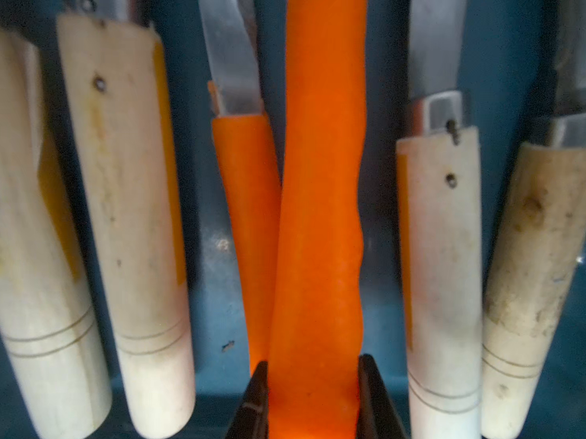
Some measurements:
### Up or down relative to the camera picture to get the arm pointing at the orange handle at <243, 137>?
Up.

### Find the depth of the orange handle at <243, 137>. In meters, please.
0.075 meters.

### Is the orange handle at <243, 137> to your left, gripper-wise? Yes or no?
Yes.

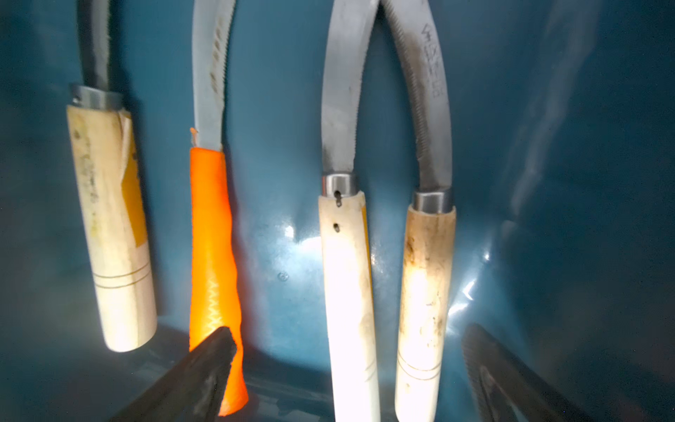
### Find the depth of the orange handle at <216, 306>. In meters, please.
0.121 meters.

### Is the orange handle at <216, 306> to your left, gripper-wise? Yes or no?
Yes.

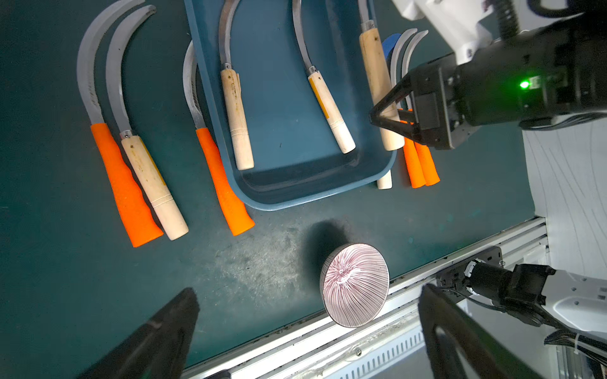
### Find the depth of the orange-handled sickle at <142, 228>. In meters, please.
0.252 meters.

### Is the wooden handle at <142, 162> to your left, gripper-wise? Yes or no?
Yes.

